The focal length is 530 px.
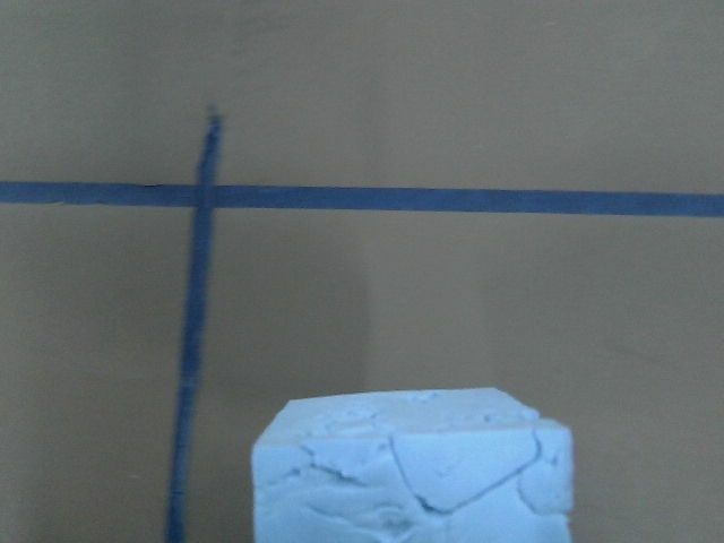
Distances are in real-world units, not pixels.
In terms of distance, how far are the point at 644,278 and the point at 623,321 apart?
0.067 ft

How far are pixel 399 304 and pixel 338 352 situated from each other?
0.034 meters

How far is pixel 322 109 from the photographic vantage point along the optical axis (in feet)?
0.767

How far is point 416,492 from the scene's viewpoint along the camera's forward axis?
13.0 centimetres

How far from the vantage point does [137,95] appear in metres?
0.238

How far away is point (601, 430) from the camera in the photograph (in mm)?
225

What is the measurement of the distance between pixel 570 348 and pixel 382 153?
0.386ft

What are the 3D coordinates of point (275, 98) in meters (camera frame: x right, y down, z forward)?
(-0.039, -0.079, 0.235)

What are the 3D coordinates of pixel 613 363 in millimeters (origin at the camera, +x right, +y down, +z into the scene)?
(108, 38, 226)

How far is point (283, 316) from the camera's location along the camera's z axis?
0.232 metres

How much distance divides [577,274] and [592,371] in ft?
0.138

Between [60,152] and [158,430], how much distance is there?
0.134 meters

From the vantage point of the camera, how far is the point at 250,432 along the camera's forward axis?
0.755ft

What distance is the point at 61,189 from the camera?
0.239 metres

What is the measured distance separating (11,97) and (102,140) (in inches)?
1.92

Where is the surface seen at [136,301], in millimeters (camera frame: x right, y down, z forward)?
(-101, 12, 235)

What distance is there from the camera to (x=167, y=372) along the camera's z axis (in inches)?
9.20

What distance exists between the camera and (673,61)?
22.8cm
